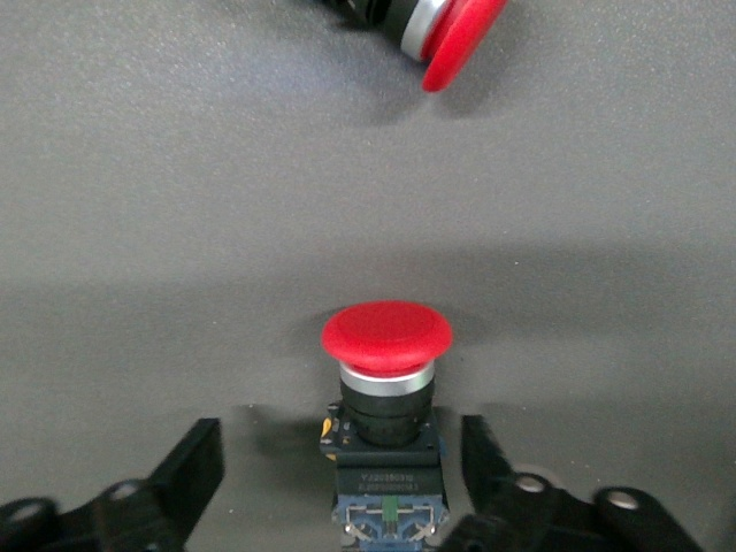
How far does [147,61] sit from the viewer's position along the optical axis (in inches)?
5.29

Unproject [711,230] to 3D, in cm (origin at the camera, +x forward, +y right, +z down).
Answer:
(14.3, 11.0, -1.6)

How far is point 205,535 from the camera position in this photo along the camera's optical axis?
0.582 ft

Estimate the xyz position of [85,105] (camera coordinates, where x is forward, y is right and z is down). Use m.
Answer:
(0.138, -0.089, -0.055)

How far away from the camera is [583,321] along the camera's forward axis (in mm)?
151

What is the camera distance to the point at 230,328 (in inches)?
6.11

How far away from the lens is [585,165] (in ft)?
0.455

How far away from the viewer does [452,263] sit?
148mm

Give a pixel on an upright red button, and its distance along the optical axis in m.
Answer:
[384,381], 0.127 m

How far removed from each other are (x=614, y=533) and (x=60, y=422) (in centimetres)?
18.3

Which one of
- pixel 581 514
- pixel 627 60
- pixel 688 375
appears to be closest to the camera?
pixel 581 514

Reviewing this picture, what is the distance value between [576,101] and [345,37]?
0.072 meters

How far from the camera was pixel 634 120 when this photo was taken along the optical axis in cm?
13.5

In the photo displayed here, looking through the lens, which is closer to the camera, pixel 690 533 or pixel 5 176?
pixel 5 176

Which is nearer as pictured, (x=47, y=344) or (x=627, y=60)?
(x=627, y=60)

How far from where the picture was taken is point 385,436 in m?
0.133

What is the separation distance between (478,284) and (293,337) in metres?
0.066

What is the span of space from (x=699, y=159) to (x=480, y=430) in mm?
109
